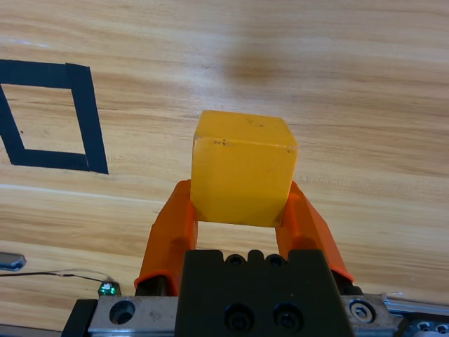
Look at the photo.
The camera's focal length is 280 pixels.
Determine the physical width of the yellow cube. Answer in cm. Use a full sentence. The yellow cube is approximately 4.3 cm in width.
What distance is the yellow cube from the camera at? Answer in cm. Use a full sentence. The distance from the camera to the yellow cube is 11.3 cm.
